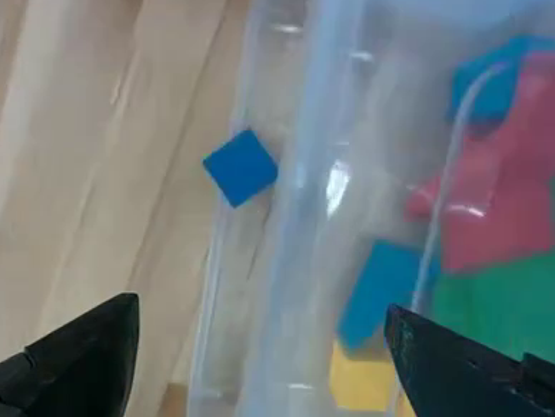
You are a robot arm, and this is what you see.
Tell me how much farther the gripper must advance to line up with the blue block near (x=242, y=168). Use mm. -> 170mm
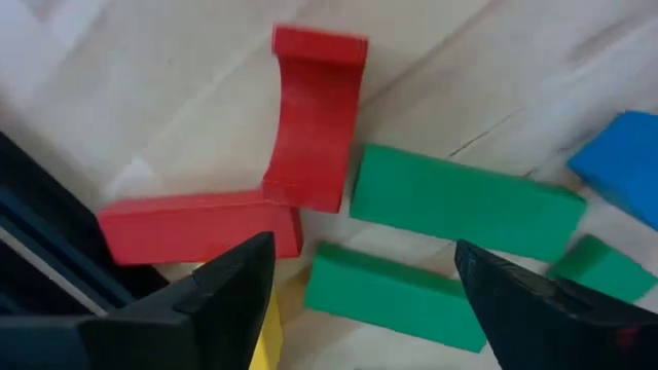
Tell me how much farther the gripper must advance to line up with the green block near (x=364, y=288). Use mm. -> 35mm
